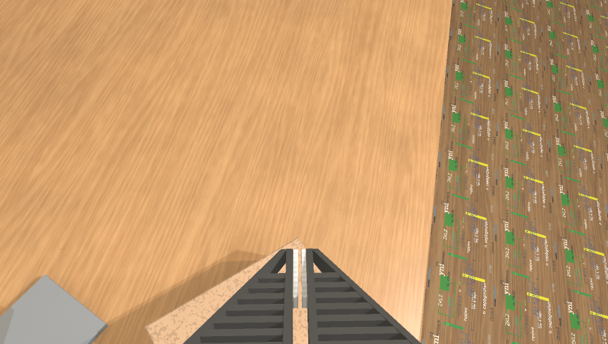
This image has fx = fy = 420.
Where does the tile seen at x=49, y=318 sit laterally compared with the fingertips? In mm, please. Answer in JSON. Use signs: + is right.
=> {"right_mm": -159}
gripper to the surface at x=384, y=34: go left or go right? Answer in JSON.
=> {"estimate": "right"}
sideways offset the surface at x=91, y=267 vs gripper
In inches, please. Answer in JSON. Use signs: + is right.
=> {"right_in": -5.7}
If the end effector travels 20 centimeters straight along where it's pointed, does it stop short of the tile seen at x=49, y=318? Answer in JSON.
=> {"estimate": false}
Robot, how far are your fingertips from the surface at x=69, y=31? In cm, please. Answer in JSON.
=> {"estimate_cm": 36.6}
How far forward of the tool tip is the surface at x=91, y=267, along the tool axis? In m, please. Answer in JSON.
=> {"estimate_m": 0.133}
